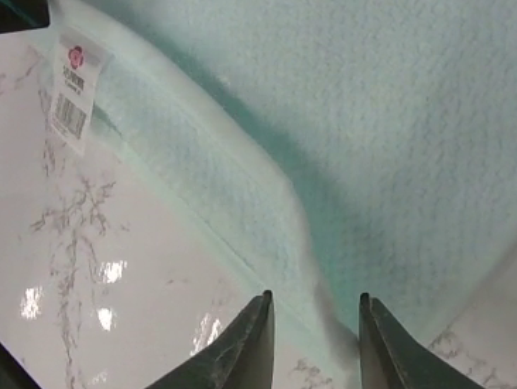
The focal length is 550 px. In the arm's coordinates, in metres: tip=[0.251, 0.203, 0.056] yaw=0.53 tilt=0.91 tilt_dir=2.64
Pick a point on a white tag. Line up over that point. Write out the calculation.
White tag: pixel (78, 55)
Where the gripper would land: (386, 283)
Offset right in the picture ~ -0.143 m
Offset up in the picture ~ 0.088 m
Picture right, in the arm's axes = (cos(yaw), sin(yaw)) = (cos(0.53), sin(0.53)) = (0.863, 0.506)
Picture up, in the arm's axes = (-sin(yaw), cos(yaw)) = (-0.506, 0.863)
Move = offset right * picture right + offset up * picture up = -0.143 * (0.863, 0.506) + 0.088 * (-0.506, 0.863) = (-0.168, 0.004) m
New position = tip + move = (0.251, 0.203) + (-0.168, 0.004) = (0.083, 0.207) m
Length of the move = sqrt((-0.168)**2 + 0.004**2) = 0.168 m
Lined up before the move (within 0.02 m)? 0.168 >= 0.02, so no
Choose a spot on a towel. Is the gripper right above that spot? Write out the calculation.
Towel: pixel (358, 82)
Where the gripper would land: (386, 283)
Offset right in the picture ~ -0.011 m
Offset up in the picture ~ 0.066 m
Picture right, in the arm's axes = (cos(yaw), sin(yaw)) = (cos(0.53), sin(0.53)) = (0.863, 0.506)
Picture up, in the arm's axes = (-sin(yaw), cos(yaw)) = (-0.506, 0.863)
Move = offset right * picture right + offset up * picture up = -0.011 * (0.863, 0.506) + 0.066 * (-0.506, 0.863) = (-0.043, 0.051) m
New position = tip + move = (0.251, 0.203) + (-0.043, 0.051) = (0.208, 0.254) m
Length of the move = sqrt((-0.043)**2 + 0.051**2) = 0.067 m
Lined up (within 0.02 m)? 0.067 >= 0.02, so no
